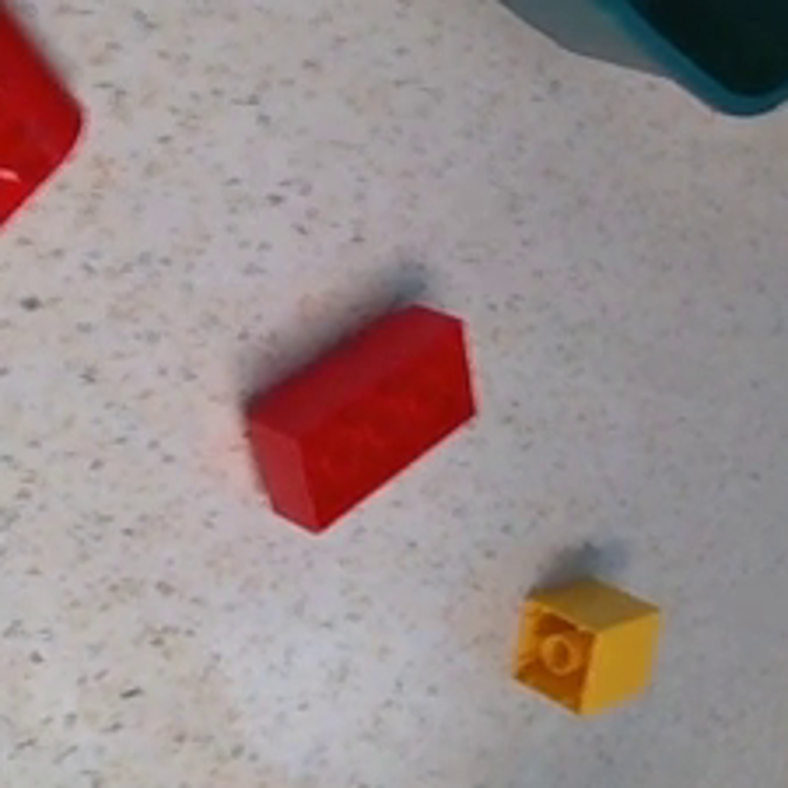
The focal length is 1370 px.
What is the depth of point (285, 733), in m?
0.395
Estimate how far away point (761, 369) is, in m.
0.551
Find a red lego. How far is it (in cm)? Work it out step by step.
Location: (355, 418)
Edge pixels: (265, 482), (464, 333)
Size in the image = √((464 − 265)² + (482 − 333)²) = 249 px
Real size ≈ 6.7 cm
Distance = focal length × real size / size in the image = 1370 × 6.7 / 249 = 36.9 cm
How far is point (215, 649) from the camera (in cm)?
36.5
